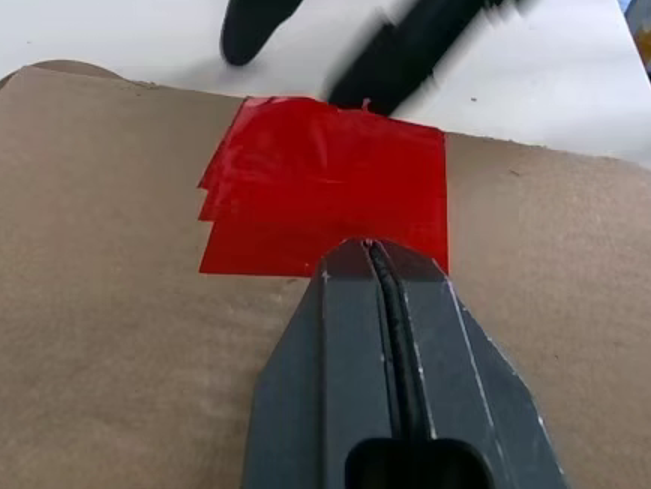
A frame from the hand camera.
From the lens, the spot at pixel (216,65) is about 25.5 cm away.
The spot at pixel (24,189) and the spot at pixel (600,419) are 11.6 cm apart.
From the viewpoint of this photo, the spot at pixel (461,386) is 6.3 cm away.
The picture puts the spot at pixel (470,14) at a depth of 16.4 cm.
